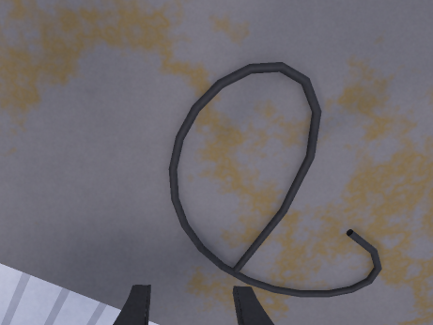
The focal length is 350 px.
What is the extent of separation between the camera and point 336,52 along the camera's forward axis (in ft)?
0.534

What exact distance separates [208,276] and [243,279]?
0.022 m

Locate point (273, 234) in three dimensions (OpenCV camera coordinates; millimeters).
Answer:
(33, 42, 208)

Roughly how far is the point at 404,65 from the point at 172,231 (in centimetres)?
14.1

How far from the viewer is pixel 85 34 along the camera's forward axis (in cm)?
14.8

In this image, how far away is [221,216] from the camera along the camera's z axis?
0.198 meters

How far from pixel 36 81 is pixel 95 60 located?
29mm

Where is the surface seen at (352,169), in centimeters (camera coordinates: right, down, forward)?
(7.1, 0.4, 19.2)

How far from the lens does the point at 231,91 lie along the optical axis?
0.166 meters

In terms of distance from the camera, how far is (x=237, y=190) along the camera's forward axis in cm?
19.1

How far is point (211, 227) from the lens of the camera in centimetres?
20.1

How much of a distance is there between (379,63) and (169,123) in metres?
0.099

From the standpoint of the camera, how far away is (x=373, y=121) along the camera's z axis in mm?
180

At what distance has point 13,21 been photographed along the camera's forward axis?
0.142 m

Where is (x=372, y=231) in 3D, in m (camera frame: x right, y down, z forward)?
(0.091, 0.041, 0.213)

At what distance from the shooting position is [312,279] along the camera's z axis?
228mm
